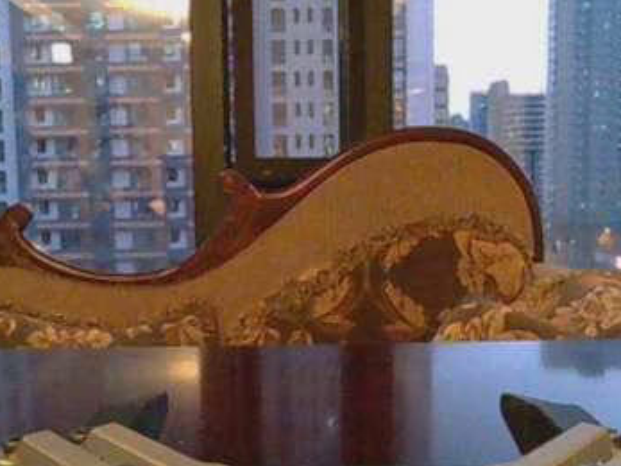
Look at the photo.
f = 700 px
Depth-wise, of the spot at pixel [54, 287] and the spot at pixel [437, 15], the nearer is the spot at pixel [54, 287].
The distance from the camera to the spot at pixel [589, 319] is 1.19 metres.
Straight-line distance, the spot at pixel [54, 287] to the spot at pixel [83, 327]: 0.17 metres.
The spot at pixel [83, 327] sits 1.51 metres from the camera.
